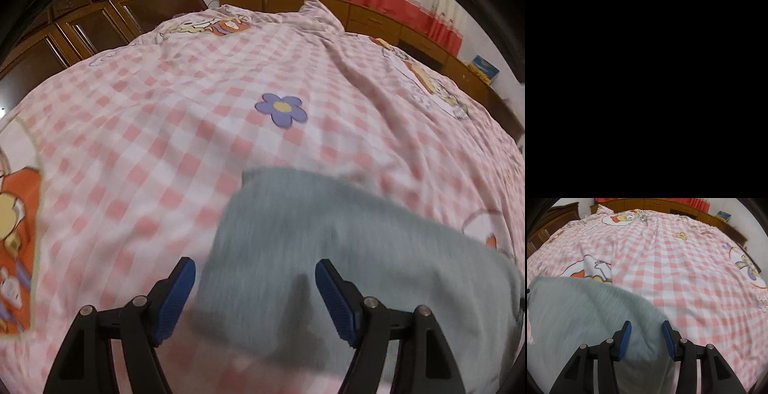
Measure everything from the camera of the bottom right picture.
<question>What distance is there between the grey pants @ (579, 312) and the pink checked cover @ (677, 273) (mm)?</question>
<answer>210 mm</answer>
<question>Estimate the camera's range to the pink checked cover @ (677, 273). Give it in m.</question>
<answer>0.186 m</answer>
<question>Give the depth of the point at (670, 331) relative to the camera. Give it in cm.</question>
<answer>9.1 cm</answer>
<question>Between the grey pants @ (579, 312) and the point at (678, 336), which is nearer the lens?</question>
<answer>the point at (678, 336)</answer>
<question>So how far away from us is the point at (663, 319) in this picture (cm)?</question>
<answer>12.2 cm</answer>
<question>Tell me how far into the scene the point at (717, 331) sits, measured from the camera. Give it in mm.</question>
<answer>132 mm</answer>
